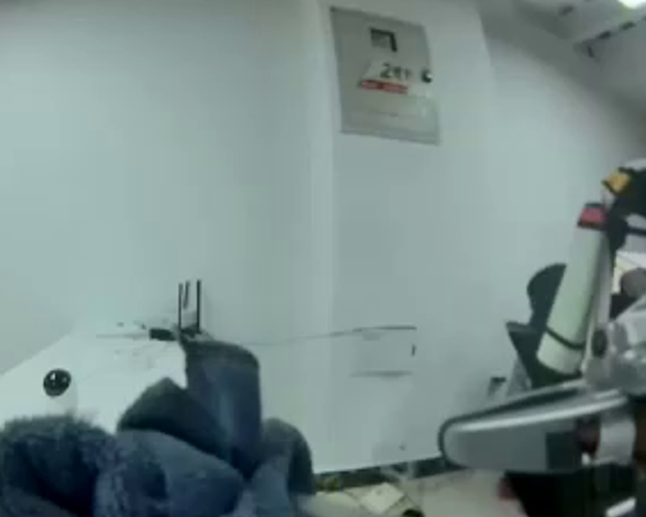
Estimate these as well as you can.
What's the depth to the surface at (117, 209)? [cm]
Roughly 124.5 centimetres.
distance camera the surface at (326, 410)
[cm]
Roughly 132.7 centimetres.
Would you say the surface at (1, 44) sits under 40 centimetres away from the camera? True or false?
False.
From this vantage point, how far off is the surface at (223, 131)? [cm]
Roughly 139.5 centimetres.
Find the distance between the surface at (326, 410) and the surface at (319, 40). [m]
Roughly 1.497 metres.
